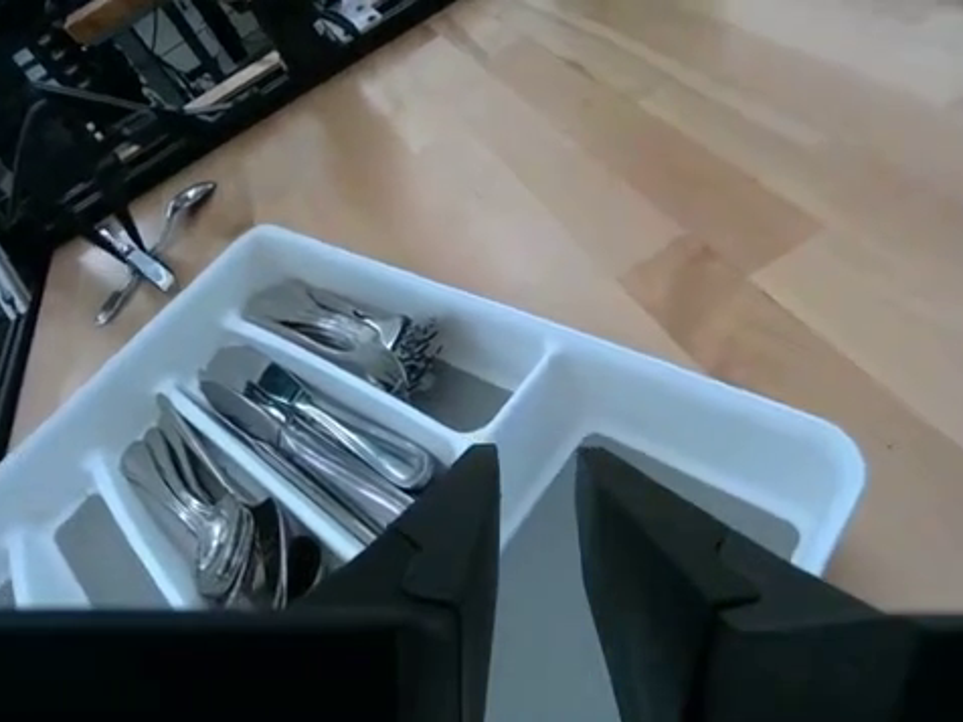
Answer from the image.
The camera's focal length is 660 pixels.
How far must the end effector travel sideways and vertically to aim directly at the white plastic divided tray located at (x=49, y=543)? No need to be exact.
Roughly 27 centimeters to the left and 18 centimeters down.
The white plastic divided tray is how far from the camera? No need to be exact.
That's 39 centimeters.
